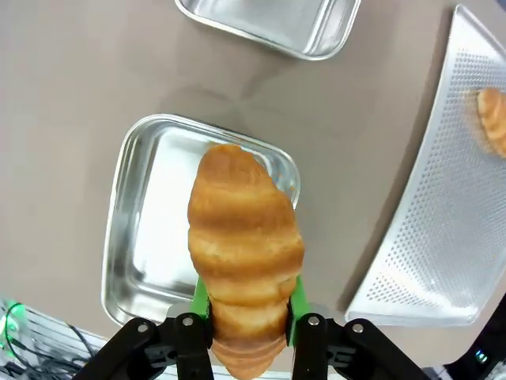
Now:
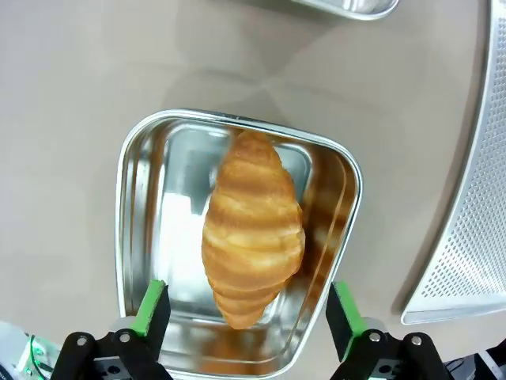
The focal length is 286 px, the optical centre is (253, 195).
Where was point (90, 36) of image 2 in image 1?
[108, 47]
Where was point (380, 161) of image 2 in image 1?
[327, 172]
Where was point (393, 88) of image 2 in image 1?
[342, 113]
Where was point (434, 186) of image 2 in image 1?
[376, 198]
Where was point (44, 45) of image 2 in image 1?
[70, 47]
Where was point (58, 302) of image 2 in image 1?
[45, 268]
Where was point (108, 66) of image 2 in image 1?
[120, 73]
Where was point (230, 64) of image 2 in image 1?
[213, 84]
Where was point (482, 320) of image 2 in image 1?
[433, 334]
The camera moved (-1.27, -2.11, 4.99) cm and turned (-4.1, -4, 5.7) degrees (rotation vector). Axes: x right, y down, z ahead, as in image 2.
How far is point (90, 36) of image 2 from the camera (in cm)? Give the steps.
In image 1: (108, 47)
Lens distortion: too large to triangulate
Depth by eye ≈ 14.7 cm
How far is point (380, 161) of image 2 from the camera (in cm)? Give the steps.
In image 1: (327, 172)
Lens distortion: too large to triangulate
Depth by eye ≈ 19.7 cm
